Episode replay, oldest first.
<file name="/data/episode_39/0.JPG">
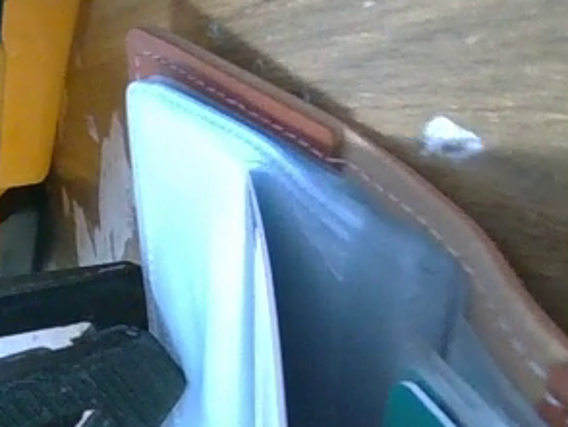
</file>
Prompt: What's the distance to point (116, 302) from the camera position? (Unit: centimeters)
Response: Somewhere near 15.5 cm.

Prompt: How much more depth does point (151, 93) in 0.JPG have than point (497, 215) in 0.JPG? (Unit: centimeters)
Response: Approximately 4.8 cm.

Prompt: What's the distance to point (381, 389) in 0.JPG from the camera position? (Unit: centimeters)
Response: I'd estimate 8.6 cm.

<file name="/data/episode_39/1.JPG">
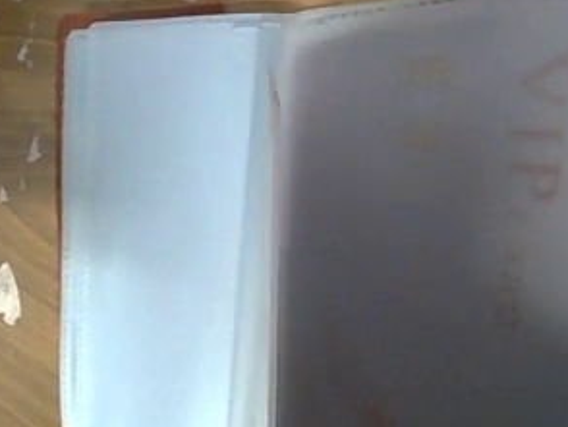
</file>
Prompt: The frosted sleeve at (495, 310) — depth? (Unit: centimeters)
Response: 8.8 cm or so.

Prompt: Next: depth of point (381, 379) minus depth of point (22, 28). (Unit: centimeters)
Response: Around -10.5 cm, I think.

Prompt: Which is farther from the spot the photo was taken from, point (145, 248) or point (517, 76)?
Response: Point (145, 248) lies farther out.

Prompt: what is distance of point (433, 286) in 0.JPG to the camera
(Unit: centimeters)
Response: Point (433, 286) in 0.JPG sits about 7.5 cm away.

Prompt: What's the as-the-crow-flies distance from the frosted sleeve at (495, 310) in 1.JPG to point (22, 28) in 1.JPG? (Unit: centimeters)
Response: Straight line: 16.3 cm.

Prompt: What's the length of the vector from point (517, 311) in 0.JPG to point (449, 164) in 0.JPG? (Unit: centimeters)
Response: Around 1.6 cm, point to point.

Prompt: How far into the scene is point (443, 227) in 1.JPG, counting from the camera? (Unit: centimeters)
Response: Around 9.5 cm.

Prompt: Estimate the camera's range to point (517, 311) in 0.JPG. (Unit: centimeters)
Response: I'd estimate 6.6 cm.

